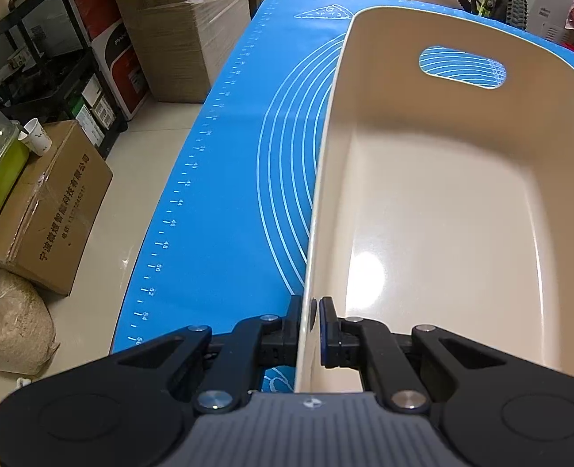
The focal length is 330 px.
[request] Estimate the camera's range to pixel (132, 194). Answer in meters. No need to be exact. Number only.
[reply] 0.83
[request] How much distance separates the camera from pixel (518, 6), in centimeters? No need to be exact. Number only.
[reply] 42
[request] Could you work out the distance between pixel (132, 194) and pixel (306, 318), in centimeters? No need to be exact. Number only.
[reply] 85
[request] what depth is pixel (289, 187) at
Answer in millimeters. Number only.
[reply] 261
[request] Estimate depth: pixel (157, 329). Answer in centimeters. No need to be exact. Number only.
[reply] 22
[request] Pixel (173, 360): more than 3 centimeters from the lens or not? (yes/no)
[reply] yes
